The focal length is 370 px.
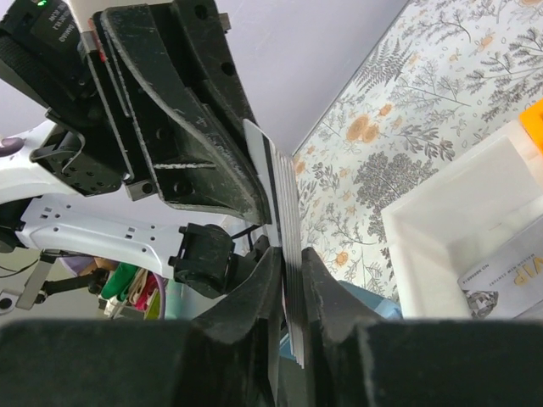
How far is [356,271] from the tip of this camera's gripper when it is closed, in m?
0.288

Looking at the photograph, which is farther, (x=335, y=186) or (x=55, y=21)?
(x=335, y=186)

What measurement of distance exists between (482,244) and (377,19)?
0.549 metres

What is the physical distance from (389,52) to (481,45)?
0.184 metres

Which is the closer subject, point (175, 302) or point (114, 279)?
point (175, 302)

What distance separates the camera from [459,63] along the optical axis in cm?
42.1

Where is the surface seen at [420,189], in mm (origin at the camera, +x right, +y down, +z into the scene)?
(116, -11, 279)

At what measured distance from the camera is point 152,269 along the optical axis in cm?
49.7

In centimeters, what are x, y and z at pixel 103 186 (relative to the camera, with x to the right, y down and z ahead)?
(-14.4, -1.4, 32.5)

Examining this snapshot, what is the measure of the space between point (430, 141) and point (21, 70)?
0.375m

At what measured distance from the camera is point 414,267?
26.7 cm

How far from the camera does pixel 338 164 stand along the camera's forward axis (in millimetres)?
553

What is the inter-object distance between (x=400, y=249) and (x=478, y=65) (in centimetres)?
25.9

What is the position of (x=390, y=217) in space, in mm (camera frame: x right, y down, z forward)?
(97, 11, 293)

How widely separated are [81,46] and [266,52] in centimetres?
50.5

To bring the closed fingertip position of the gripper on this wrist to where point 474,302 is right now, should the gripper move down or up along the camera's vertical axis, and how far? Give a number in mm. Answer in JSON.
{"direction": "down", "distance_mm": 57}

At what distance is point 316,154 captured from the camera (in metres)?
0.623

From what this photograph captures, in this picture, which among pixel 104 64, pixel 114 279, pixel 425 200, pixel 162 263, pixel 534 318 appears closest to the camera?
pixel 104 64

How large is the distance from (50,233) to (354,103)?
47.0cm

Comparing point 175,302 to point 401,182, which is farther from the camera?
point 175,302

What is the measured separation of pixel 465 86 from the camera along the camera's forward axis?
1.295ft

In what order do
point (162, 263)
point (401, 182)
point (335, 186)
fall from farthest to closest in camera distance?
1. point (335, 186)
2. point (162, 263)
3. point (401, 182)

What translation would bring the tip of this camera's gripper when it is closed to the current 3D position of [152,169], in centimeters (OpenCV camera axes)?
(-7.2, -3.8, 5.1)

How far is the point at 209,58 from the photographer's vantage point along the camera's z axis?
0.618 feet

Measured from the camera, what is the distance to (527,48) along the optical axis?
0.346 m

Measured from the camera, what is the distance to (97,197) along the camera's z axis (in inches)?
31.01

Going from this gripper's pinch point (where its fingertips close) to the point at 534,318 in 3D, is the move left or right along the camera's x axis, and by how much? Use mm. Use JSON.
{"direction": "right", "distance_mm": 167}
